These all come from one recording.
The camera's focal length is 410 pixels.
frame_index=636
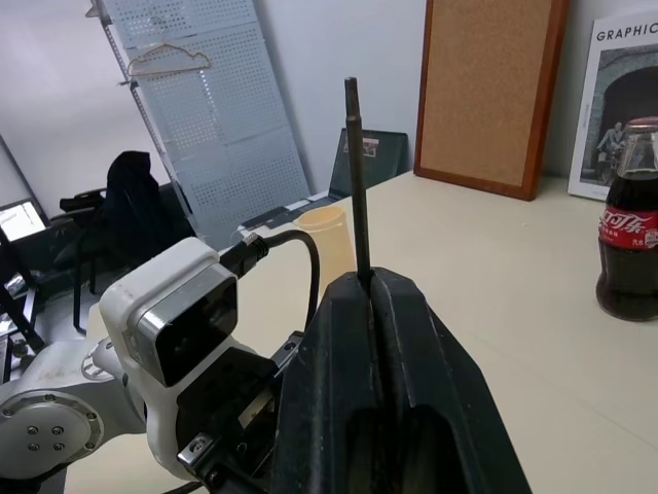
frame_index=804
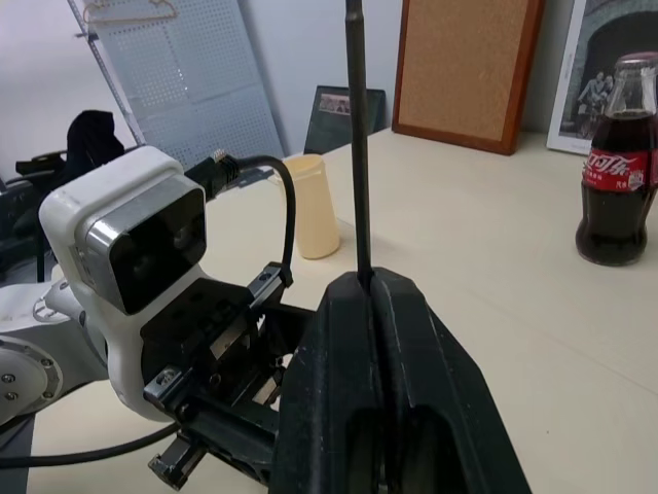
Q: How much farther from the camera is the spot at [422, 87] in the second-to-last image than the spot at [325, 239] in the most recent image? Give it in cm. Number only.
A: 30.5
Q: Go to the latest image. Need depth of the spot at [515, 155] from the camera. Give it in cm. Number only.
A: 60.0
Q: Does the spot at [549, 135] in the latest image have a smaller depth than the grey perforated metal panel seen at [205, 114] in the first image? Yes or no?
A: Yes.
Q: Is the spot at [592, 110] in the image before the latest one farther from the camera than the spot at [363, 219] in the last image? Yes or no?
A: Yes.
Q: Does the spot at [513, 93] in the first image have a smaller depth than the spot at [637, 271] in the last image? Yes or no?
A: No.
